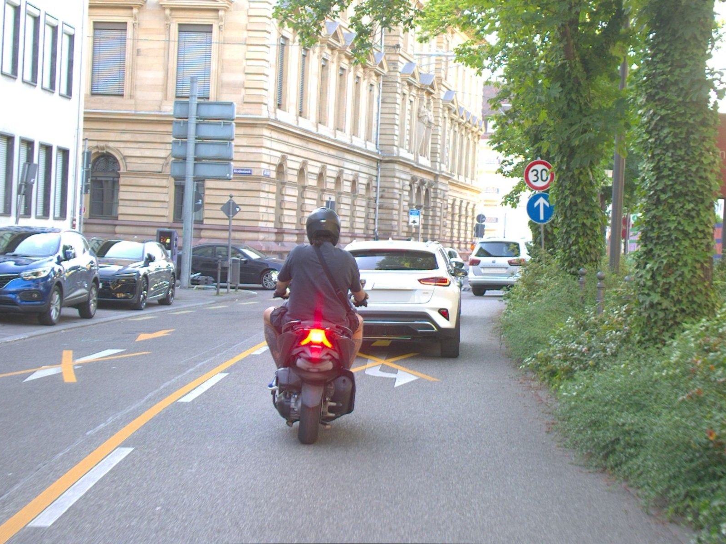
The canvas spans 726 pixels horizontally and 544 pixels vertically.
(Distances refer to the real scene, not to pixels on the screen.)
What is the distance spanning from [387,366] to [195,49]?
41.4 meters

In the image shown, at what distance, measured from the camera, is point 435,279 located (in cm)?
1906

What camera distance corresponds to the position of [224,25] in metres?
57.6

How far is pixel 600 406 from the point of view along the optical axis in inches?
420

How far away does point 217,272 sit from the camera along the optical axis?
44.5m

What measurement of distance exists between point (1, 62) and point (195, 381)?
22.8 meters

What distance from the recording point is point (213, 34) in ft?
190

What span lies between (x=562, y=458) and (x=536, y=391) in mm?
4690

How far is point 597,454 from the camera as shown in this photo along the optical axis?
10564 mm

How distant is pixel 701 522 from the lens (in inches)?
309

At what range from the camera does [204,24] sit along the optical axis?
5764cm

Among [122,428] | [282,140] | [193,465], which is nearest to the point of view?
[193,465]

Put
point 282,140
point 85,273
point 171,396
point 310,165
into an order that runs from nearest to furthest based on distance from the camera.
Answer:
point 171,396 < point 85,273 < point 282,140 < point 310,165

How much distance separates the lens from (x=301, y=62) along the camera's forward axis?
2386 inches

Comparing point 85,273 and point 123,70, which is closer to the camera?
point 85,273

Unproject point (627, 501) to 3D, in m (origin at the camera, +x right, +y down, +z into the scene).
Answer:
(1.53, 1.32, 9.03)

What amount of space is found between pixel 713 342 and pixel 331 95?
5599 centimetres

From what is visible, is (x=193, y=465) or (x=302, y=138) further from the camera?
(x=302, y=138)

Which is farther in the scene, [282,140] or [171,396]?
[282,140]

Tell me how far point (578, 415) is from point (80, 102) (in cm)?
3382

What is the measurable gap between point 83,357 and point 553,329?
567 cm

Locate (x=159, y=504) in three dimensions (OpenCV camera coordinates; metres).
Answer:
(-1.15, 1.30, 8.74)

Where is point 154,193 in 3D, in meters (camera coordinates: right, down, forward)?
(-7.78, -2.90, 57.83)
